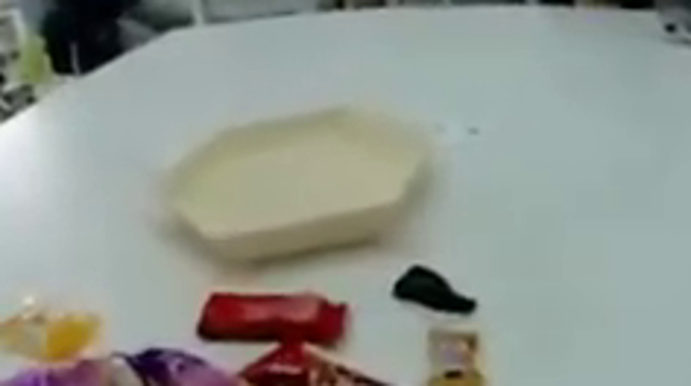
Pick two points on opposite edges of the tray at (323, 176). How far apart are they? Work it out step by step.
Physical span ≈ 19.7 cm
Opposite edges: (175, 207), (428, 159)
Span in the image = √((428 - 175)² + (207 - 159)²) = 258 px
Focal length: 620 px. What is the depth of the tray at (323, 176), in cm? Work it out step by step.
Distance = focal length · physical span / span in the image = 620 · 19.7 / 258 = 47.3 cm
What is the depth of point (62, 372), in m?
0.32
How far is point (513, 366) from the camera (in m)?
0.29
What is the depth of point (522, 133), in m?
0.52
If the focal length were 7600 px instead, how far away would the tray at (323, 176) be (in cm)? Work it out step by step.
Distance = focal length · physical span / span in the image = 7600 · 19.7 / 258 = 580.3 cm
